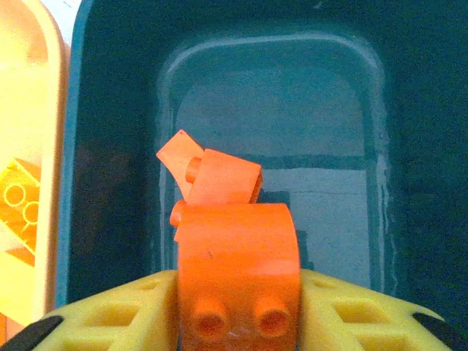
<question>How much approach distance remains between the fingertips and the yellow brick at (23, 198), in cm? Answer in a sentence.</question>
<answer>The axial distance from the jaws to the yellow brick at (23, 198) is 7.3 centimeters.</answer>
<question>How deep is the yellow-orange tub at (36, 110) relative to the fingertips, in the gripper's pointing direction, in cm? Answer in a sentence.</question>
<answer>Along the gripper's pointing direction, the yellow-orange tub at (36, 110) lies ahead of the fingertips by 12.5 centimeters.</answer>
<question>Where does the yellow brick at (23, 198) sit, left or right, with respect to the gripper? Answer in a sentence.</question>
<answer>The side of the gripper that the yellow brick at (23, 198) is on is the left.</answer>
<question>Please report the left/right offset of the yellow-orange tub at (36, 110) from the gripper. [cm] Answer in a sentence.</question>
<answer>The lateral move that lines the hand up with the yellow-orange tub at (36, 110) is 13.4 centimeters to the left.</answer>
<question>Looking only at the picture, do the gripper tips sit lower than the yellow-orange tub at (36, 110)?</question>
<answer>Yes.</answer>
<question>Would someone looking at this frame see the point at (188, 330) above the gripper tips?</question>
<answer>No.</answer>
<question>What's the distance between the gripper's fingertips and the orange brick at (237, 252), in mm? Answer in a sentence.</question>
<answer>Measured from the fingertips, the orange brick at (237, 252) is 20 millimeters away.</answer>
